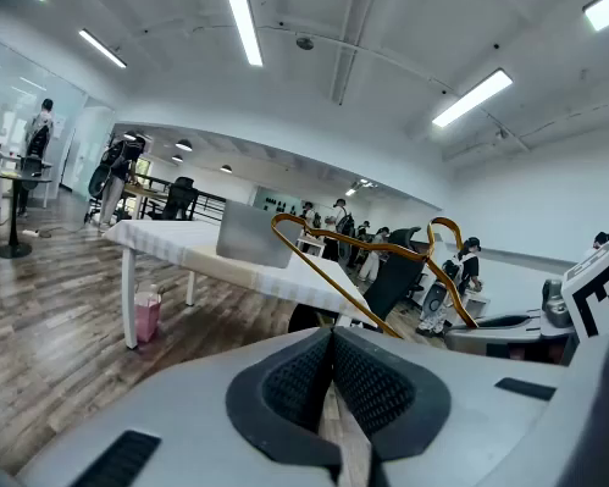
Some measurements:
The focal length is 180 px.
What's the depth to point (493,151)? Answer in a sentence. Measured from the camera, point (493,151) is 2.31 meters away.
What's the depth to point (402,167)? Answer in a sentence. Measured from the camera, point (402,167) is 3.71 meters away.
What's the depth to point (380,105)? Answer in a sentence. Measured from the camera, point (380,105) is 3.18 meters away.
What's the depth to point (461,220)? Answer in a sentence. Measured from the camera, point (461,220) is 3.27 meters away.
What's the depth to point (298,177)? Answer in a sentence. Measured from the camera, point (298,177) is 6.20 meters away.
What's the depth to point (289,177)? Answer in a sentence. Measured from the camera, point (289,177) is 6.21 meters away.
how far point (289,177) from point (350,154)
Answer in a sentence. The real-world distance between point (289,177) and point (350,154) is approximately 2.92 meters.
